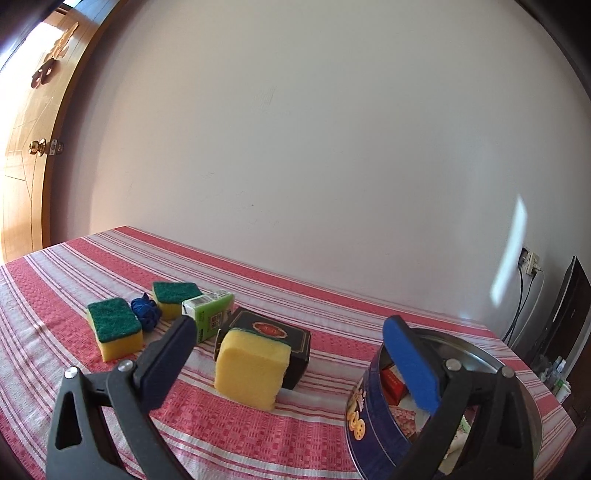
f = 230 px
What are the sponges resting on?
the striped tablecloth

Taking depth into account, what's the distance between the table @ (229, 436) and the green carton @ (209, 318)? Use a full sentence.
The Euclidean distance from the table @ (229, 436) to the green carton @ (209, 318) measures 13.4 cm.

Quick one: pixel (384, 415) nearer the lens than the green carton @ (209, 318)? True or false?
true

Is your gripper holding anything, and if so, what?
No, the jaws are open and nothing is held between them.

Distance of the table @ (229, 436) from the lens? Use a full sentence.
The estimated depth of the table @ (229, 436) from the camera is 13.5 cm.

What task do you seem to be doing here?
sorting small items on a table

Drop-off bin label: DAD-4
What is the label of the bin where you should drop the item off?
DAD-4

Report the point-to-point distance between the round blue tin @ (373, 425) and pixel (384, 415). Use a full sentence.
Pixel (384, 415) lies at a distance from the round blue tin @ (373, 425) of about 1.5 cm.

